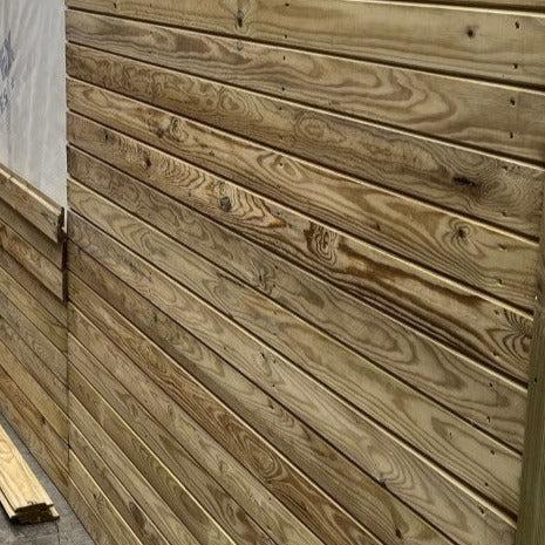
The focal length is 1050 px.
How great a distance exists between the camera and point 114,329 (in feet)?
11.5

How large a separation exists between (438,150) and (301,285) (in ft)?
1.99

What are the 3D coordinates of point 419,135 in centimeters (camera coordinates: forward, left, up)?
(194, -27, 25)

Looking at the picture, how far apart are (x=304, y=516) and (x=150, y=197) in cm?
108

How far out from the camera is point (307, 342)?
2397 millimetres

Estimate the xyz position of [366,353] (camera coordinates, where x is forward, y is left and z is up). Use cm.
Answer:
(219, -19, -16)

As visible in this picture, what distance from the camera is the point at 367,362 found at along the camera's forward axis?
86.4 inches

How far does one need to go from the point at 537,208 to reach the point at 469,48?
1.01 ft

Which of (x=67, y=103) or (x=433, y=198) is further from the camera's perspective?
(x=67, y=103)

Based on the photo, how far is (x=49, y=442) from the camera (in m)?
4.35

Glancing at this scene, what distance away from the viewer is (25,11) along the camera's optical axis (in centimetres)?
410

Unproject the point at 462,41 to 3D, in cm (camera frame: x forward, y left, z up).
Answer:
(180, -33, 40)

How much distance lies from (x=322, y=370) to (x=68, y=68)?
182cm

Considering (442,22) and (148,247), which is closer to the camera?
(442,22)

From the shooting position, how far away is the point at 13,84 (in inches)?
170

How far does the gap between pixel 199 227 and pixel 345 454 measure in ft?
2.63

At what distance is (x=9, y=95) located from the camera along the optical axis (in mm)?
4380

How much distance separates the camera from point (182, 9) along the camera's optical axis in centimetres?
279

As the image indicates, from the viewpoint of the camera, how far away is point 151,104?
3.03m

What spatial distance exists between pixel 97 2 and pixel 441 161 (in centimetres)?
184

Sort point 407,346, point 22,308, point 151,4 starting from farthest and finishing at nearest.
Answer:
point 22,308
point 151,4
point 407,346

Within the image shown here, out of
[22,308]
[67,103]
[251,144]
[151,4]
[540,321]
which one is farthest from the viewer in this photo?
[22,308]

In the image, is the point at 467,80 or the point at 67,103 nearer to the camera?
the point at 467,80
